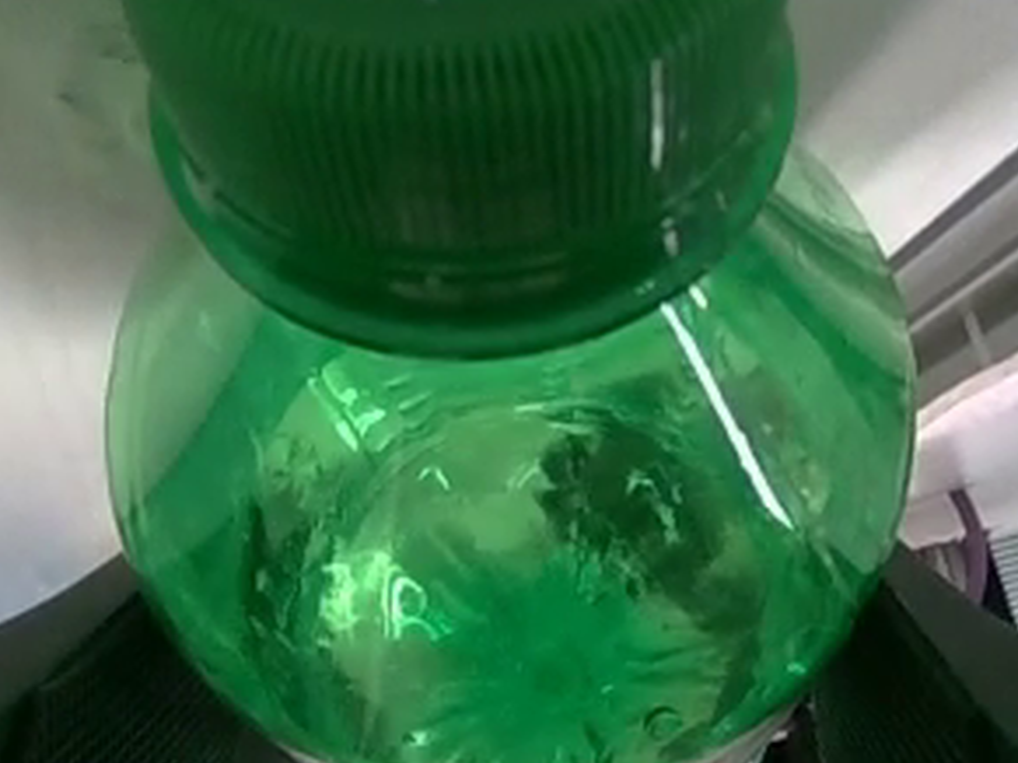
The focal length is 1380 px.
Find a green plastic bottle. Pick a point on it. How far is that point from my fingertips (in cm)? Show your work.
Where the fingertips would meet: at (540, 513), depth ≈ 14.9 cm
Green plastic bottle: at (509, 393), depth ≈ 9.2 cm
Ahead = object depth − fingertip depth = 9.2 − 14.9 = -5.7 cm
Right of the fingertips ≈ 0.0 cm
Down from the fingertips ≈ -1.4 cm
Distance = √(ahead² + right² + down²) = √((-5.7)² + 0.0² + (-1.4)²) = 5.9 cm
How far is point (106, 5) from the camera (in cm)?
8.7
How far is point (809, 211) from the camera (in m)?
0.103
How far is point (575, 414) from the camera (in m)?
0.094
